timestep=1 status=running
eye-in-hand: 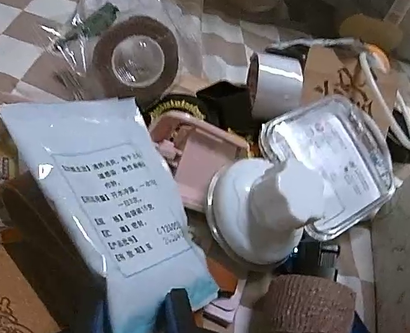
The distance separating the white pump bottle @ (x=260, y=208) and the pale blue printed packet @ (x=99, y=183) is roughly 70 mm.
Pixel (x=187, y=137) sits 185 mm from the camera.
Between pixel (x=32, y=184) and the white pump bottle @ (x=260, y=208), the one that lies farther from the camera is the white pump bottle @ (x=260, y=208).
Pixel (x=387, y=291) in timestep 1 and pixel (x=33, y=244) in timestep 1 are 185 mm apart.
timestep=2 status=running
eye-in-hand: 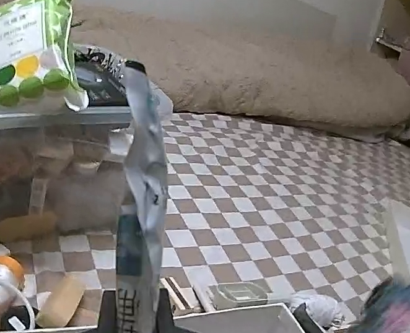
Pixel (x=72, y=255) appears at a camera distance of 459 mm.
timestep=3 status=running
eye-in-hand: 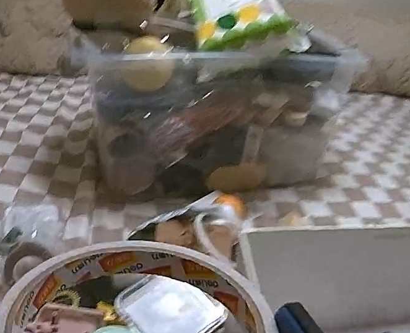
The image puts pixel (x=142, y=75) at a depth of 402 mm.
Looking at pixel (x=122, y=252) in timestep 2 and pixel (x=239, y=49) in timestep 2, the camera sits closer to pixel (x=122, y=252) in timestep 2.
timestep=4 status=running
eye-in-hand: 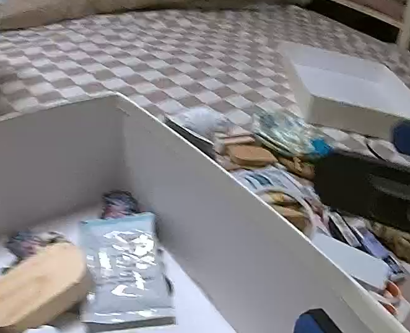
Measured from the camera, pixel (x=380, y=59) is 1030 mm away.
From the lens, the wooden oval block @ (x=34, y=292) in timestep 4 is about 239 mm away.
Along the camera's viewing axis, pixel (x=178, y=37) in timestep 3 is 412 mm out.
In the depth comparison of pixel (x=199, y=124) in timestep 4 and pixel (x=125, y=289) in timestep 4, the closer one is pixel (x=125, y=289) in timestep 4.
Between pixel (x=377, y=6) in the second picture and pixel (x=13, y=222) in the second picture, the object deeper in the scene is pixel (x=377, y=6) in the second picture.
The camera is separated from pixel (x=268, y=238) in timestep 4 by 224 mm.
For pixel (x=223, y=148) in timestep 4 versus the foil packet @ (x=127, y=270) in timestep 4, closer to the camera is the foil packet @ (x=127, y=270) in timestep 4.
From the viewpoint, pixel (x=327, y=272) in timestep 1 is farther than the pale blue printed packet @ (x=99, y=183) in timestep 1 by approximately 43 mm.
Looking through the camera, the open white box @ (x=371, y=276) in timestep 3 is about 291 mm away.
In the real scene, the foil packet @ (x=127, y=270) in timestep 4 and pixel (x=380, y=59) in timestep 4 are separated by 1037 mm, point to point.
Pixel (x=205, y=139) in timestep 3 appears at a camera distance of 473 mm.
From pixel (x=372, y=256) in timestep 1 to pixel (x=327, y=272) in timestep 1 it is 67 mm.
